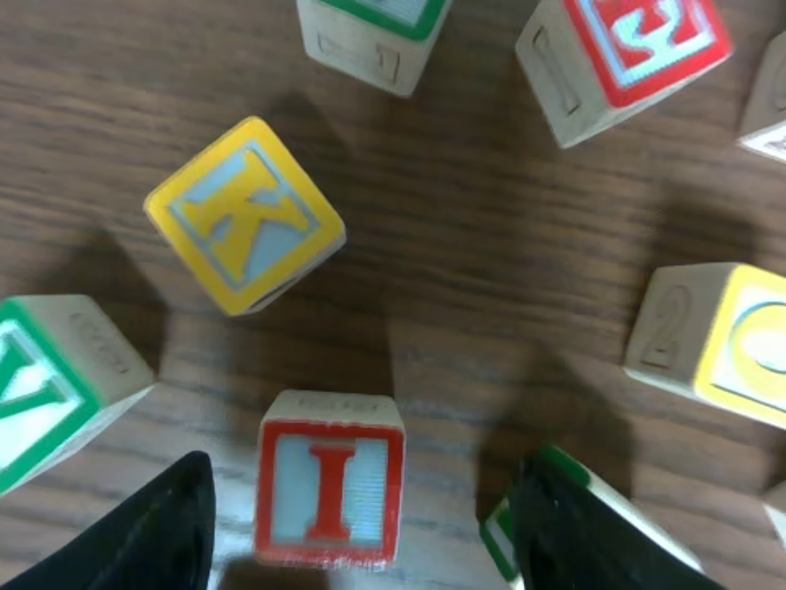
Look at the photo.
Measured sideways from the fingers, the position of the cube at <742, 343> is 8 cm to the right.
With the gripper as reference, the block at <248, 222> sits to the left.
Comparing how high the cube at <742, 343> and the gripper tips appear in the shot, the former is higher.
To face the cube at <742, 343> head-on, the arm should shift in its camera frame up.
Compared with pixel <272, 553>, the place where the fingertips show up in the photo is higher.
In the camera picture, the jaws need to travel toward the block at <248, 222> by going up.
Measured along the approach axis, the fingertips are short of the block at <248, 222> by 3 cm.
